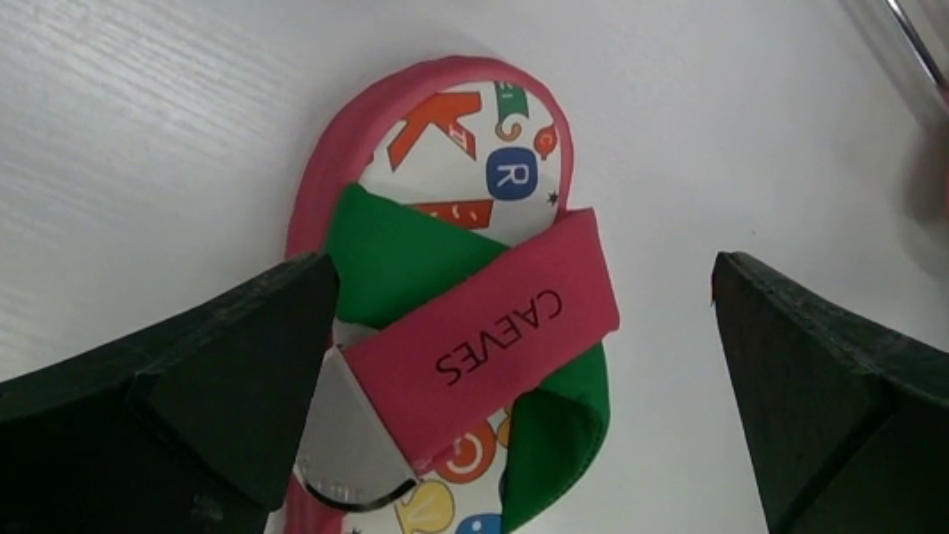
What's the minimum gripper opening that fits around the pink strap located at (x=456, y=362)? The pink strap located at (x=456, y=362) measures 4.1 cm across.
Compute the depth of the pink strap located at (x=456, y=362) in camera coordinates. Looking through the camera, the pink strap located at (x=456, y=362) is about 22.4 cm away.
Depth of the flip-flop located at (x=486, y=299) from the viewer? Seen from the camera, the flip-flop located at (x=486, y=299) lies at a depth of 23.1 cm.
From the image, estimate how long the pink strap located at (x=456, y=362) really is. The object referred to as the pink strap located at (x=456, y=362) is roughly 9.1 cm long.
